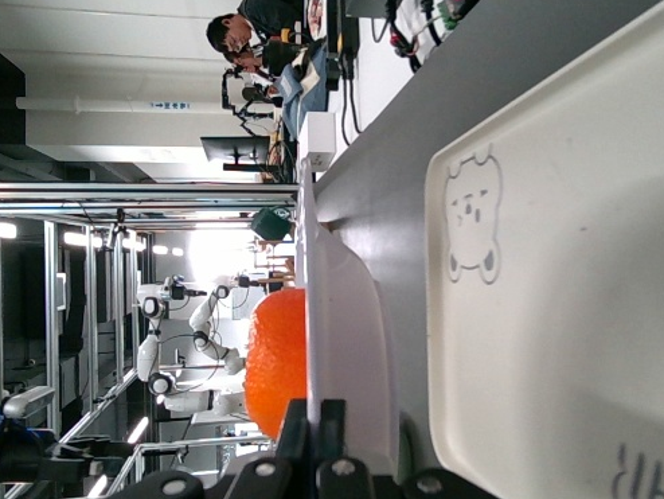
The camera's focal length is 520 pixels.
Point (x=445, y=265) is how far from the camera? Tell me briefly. Looks like 45 cm.
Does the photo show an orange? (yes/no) yes
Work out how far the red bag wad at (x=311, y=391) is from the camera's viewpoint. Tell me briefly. I don't see any red bag wad in this image.
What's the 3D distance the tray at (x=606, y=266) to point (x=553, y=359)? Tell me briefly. Somewhere around 7 cm.
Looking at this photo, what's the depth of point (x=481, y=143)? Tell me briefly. 38 cm.
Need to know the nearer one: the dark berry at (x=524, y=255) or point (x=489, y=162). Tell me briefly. I'd need a view that shows the dark berry, and this one doesn't.
